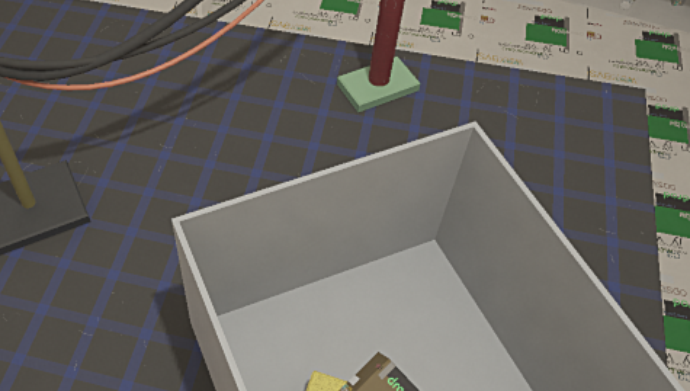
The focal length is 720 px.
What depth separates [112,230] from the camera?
0.713 m

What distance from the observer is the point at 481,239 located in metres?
0.650

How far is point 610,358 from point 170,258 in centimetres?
39.7

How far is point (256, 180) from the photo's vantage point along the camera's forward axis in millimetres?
767

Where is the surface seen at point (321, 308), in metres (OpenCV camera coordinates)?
(-0.023, 0.107, 0.679)

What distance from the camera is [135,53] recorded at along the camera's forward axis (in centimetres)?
63.2

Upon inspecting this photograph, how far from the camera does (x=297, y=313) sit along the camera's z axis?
67.3cm

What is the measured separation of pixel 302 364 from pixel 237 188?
211 millimetres

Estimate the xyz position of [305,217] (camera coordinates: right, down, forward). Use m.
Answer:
(-0.033, 0.018, 0.597)

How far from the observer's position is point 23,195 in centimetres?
68.5

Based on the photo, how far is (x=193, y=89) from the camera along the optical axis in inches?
33.10

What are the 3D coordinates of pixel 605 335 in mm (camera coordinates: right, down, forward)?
(179, 98, 532)

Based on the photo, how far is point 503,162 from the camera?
0.584 metres

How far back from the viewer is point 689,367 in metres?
1.464
